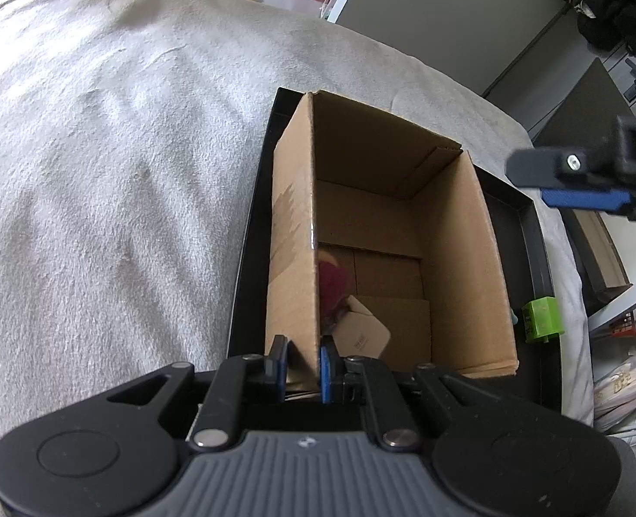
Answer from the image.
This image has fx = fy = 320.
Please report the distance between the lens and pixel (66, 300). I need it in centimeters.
The depth is 18.7cm.

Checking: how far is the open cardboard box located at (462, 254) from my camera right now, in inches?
About 10.0in from the camera.

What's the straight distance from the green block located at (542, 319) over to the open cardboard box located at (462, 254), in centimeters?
Estimated: 19.7cm.

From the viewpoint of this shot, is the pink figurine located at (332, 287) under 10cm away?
No

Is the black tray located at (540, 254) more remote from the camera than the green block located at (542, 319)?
Yes

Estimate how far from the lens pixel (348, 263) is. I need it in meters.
About 0.276m.

